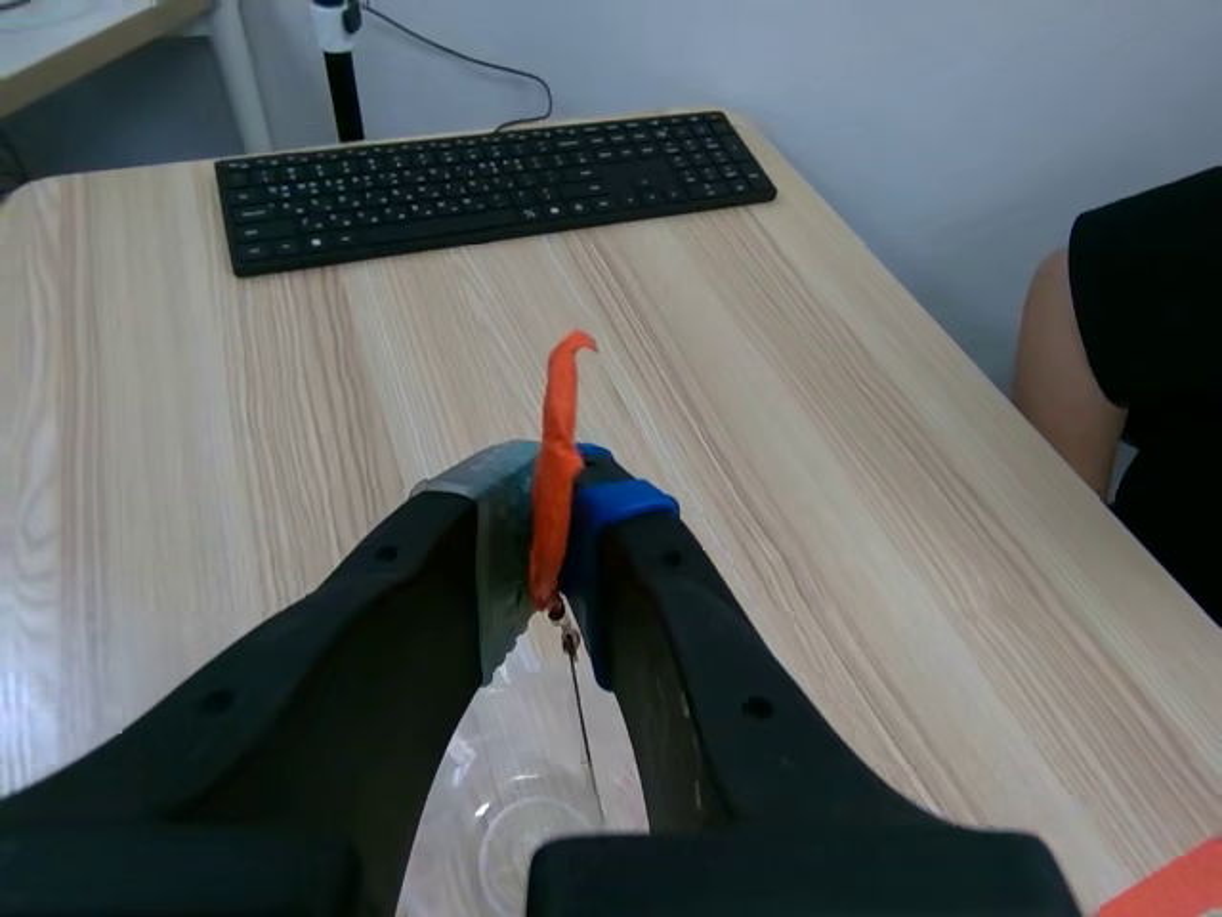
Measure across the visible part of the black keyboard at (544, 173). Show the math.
True span ≈ 40.1 cm
Endpoints: (225, 220), (744, 145)
Span in pixels = sqrt((744 - 225)^2 + (220 - 145)^2) = 524 px
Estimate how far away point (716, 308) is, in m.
0.52
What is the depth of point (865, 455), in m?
0.45
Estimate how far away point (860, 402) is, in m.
0.48
